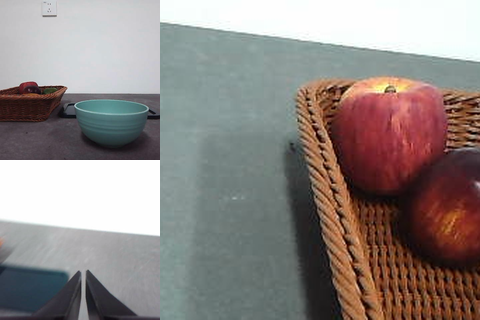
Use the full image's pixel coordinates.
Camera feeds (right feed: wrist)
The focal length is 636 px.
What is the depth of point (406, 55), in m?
0.731
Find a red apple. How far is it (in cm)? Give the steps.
Location: (389, 134)
Opposite edges: (388, 77), (388, 194)
Size in the image = 194 - 77 = 117 px
Actual size ≈ 7.3 cm
Depth = focal length * actual size / size in the image = 636 * 7.3 / 117 = 39.7 cm
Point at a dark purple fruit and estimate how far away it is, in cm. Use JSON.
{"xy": [463, 202], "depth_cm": 32.8}
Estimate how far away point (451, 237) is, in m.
0.333
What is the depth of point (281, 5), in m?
0.708
